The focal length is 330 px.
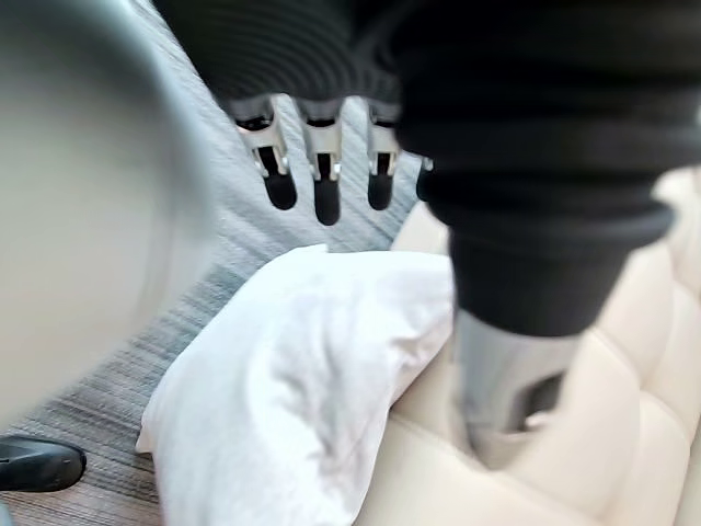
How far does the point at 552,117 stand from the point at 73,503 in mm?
692

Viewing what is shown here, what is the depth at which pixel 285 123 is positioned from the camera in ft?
2.13

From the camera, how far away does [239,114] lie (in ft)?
0.38

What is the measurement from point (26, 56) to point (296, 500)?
0.31m

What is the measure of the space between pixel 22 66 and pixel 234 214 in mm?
475

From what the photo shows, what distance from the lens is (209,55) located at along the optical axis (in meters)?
0.07

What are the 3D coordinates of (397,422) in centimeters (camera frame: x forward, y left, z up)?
(36.4, -4.0, -16.6)

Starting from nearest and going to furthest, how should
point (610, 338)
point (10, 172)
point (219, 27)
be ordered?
point (219, 27), point (10, 172), point (610, 338)

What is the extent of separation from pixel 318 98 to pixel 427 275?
27.2 cm

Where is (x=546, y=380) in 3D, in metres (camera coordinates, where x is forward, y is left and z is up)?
(0.067, -0.037, -0.022)

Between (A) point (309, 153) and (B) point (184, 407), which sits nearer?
(A) point (309, 153)

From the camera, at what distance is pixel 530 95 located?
0.04 metres

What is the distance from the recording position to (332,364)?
0.31 metres

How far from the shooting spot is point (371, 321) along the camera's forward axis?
31.8 cm

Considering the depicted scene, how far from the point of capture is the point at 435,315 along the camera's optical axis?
321 mm

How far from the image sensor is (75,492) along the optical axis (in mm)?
460

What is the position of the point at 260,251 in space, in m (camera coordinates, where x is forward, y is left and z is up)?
(0.615, 0.187, 0.038)

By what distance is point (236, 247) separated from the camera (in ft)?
1.94

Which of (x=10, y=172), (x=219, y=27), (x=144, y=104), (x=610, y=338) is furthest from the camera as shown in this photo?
(x=610, y=338)

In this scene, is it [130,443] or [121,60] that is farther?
[130,443]

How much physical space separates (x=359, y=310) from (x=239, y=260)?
0.35 meters

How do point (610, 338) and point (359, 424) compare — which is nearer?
point (359, 424)

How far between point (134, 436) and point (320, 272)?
0.40 m
